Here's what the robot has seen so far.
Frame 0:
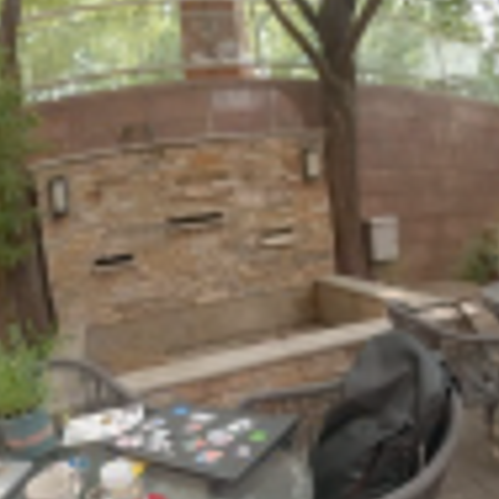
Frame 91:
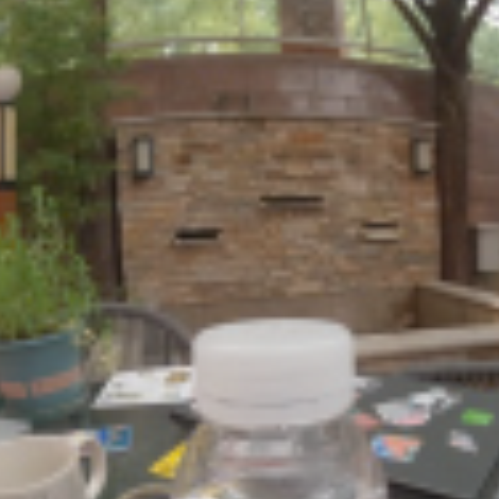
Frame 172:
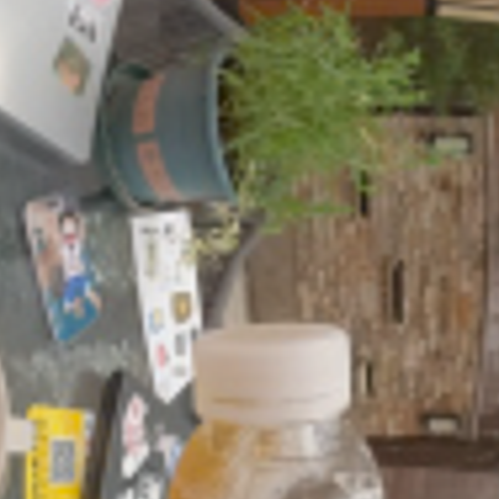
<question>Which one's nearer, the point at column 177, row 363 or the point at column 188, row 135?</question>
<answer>The point at column 188, row 135.</answer>
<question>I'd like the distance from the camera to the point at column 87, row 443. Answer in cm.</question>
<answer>36 cm.</answer>
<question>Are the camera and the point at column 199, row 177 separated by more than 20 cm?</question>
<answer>Yes.</answer>
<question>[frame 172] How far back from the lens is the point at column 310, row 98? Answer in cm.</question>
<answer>38 cm.</answer>
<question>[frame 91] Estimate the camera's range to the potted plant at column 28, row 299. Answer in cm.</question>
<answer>57 cm.</answer>
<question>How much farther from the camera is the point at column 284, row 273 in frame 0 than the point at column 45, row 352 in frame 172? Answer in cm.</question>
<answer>400 cm.</answer>
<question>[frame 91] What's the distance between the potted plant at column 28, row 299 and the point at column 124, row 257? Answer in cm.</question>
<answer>293 cm.</answer>
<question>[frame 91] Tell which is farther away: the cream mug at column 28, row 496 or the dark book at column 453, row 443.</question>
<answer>The dark book.</answer>
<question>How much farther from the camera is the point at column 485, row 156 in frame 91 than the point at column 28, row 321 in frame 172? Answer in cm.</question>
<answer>374 cm.</answer>
